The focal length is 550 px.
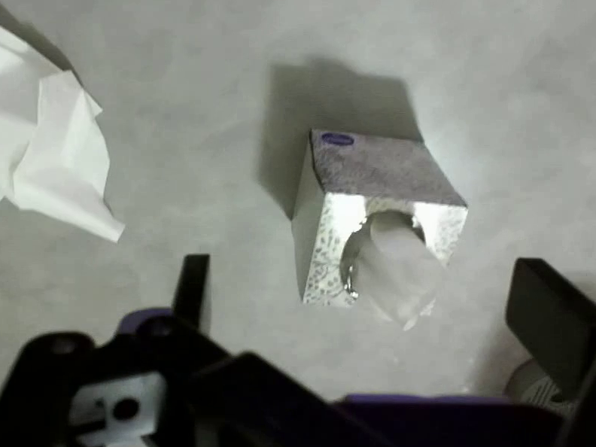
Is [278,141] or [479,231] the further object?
[479,231]

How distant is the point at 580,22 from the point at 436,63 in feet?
0.407

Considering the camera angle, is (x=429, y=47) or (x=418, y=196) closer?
(x=418, y=196)

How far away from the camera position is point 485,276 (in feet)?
2.094

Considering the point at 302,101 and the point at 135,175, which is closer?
the point at 302,101

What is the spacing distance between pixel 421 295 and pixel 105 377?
333 millimetres

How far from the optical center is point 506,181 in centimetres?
57.4

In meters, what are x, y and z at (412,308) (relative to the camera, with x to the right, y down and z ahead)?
(0.082, 0.061, 0.409)

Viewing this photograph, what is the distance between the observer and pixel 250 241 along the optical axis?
603 mm

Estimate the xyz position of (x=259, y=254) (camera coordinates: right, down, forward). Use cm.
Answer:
(-4.4, 3.5, 61.3)

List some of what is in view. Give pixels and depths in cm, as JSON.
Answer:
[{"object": "tissue", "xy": [398, 263], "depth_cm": 42.8}]

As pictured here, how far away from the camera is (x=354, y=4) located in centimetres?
47.7

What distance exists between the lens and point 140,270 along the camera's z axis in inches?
24.39

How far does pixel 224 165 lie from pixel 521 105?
28.9 centimetres

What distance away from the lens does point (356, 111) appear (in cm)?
52.7

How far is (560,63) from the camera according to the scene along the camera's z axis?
20.17 inches

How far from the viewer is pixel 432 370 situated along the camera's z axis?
0.720 metres

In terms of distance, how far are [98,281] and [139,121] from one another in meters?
0.211
